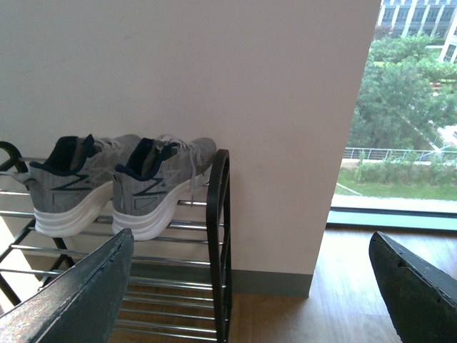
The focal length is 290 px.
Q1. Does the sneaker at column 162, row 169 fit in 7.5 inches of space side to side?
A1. Yep

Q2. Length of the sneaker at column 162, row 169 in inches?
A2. Around 7.1 inches

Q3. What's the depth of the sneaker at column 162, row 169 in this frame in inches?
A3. Around 16.2 inches

